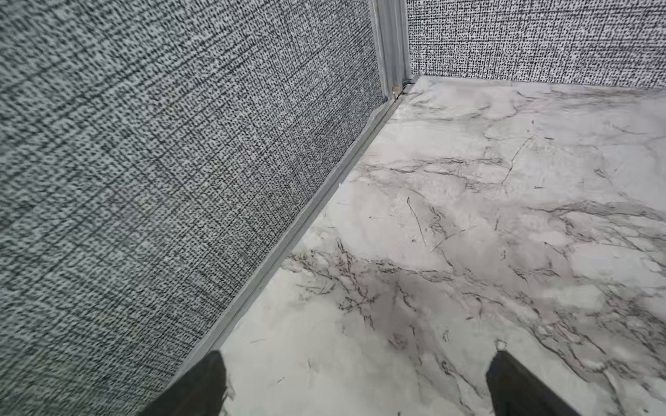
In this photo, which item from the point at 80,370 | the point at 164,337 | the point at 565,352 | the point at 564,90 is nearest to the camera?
the point at 565,352

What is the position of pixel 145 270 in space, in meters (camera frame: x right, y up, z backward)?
(-0.168, -0.054, -0.259)

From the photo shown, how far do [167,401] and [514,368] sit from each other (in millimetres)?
97

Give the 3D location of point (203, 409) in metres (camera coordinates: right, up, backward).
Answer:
(-0.039, -0.057, -0.085)

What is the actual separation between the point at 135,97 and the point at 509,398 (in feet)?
0.94

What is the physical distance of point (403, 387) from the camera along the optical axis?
191 millimetres

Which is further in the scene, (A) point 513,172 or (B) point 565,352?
(A) point 513,172

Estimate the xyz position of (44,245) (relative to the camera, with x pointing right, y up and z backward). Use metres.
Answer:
(-0.199, -0.025, -0.205)

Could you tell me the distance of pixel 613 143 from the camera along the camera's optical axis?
10.16 inches

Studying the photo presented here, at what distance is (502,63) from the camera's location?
392 millimetres

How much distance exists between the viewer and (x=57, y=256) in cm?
21.2

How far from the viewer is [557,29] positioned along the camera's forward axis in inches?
13.22

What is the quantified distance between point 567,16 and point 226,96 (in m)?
0.42

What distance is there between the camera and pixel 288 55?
1.068 ft

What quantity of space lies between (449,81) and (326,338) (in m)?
0.39

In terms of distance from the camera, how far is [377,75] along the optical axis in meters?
0.48

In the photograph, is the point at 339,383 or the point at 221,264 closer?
the point at 339,383

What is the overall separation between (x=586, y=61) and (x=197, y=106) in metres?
0.48

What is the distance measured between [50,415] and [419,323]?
0.30 metres

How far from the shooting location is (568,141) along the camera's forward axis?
27.6 centimetres

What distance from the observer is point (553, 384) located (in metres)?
0.16

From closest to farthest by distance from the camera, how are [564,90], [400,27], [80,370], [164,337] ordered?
[80,370]
[164,337]
[564,90]
[400,27]

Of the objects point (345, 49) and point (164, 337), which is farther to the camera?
point (345, 49)
